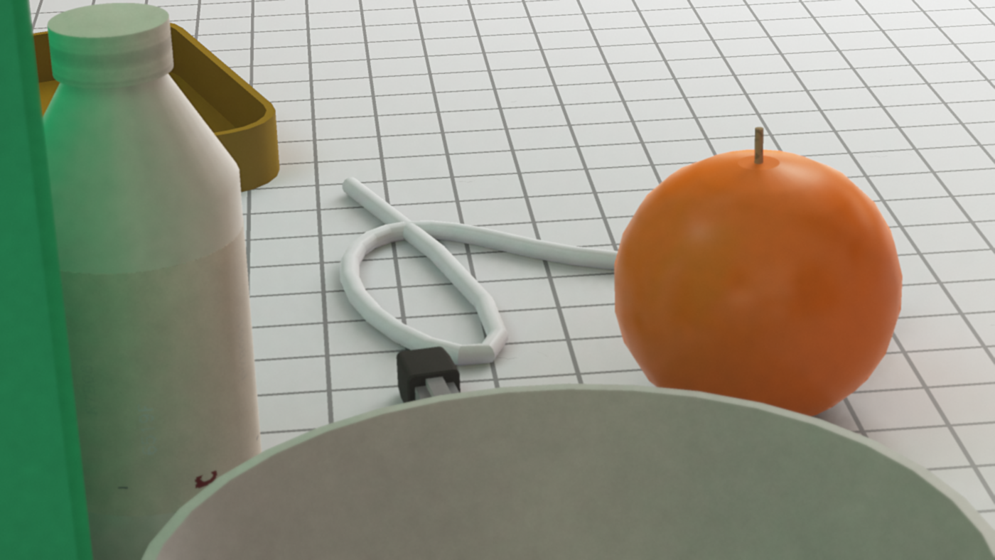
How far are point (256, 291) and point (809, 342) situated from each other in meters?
0.217

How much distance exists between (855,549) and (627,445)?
61mm

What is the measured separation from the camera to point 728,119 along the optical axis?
905 millimetres

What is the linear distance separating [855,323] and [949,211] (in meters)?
0.198

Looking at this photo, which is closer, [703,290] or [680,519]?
[680,519]

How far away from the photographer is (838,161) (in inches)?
33.76

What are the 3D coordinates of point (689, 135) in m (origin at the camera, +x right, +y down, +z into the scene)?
(0.075, -0.056, 0.889)

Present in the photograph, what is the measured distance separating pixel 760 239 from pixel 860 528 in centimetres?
13.0

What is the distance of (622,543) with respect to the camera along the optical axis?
53.6 centimetres

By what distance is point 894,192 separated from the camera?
82.6cm

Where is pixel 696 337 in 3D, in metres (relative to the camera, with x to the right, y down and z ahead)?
(0.054, 0.016, 0.624)

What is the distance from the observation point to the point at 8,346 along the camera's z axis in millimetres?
393

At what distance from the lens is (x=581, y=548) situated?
53.6cm

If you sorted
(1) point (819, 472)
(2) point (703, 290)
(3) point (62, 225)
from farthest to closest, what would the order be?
(2) point (703, 290)
(3) point (62, 225)
(1) point (819, 472)

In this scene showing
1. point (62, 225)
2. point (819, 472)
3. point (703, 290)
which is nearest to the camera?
point (819, 472)

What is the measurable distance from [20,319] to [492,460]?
0.556 ft

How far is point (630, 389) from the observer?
1.751 ft

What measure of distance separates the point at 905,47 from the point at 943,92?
0.061 meters

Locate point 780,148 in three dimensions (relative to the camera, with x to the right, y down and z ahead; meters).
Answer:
(0.108, -0.050, 0.872)

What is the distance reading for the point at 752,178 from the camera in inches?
24.91

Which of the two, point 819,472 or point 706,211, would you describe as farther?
point 706,211

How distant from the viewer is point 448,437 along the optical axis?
0.533 meters
